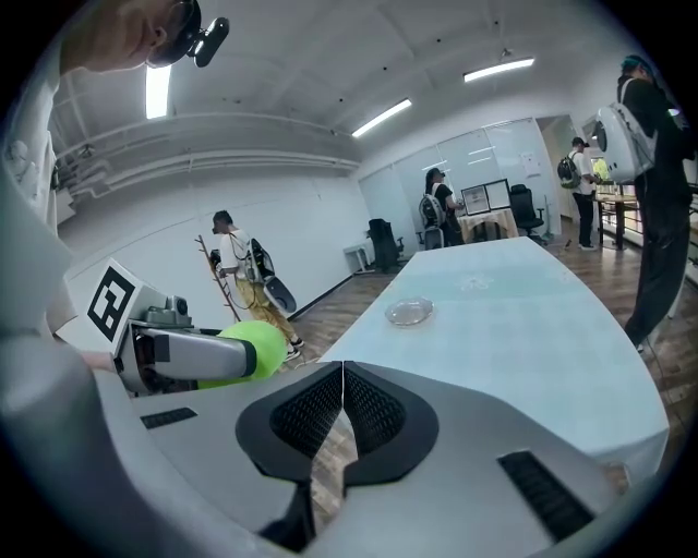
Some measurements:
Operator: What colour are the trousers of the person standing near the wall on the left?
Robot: They are a yellowish tan.
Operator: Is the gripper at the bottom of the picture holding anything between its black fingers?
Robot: No, its black fingers are closed together with nothing between them.
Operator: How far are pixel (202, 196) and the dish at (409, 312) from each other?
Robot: From pixel (202, 196) to the dish at (409, 312) it is 3.01m.
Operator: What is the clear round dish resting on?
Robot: The table with the pale cloth
